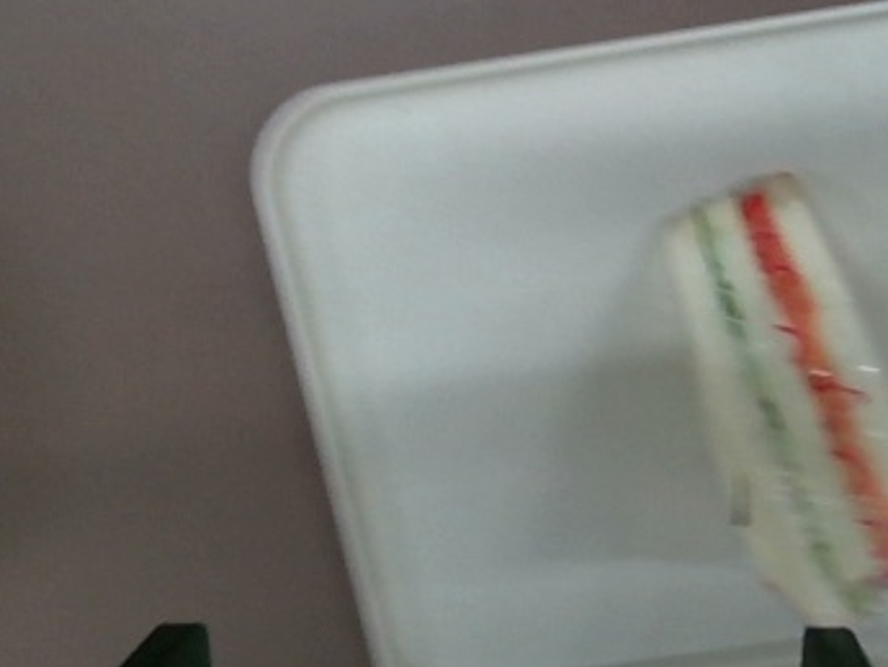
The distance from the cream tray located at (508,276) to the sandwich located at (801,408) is 117 millimeters.
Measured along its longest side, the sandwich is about 148 millimeters.
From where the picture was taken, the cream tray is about 362 millimeters away.
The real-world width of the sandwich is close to 57 millimeters.
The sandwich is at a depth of 311 millimeters.
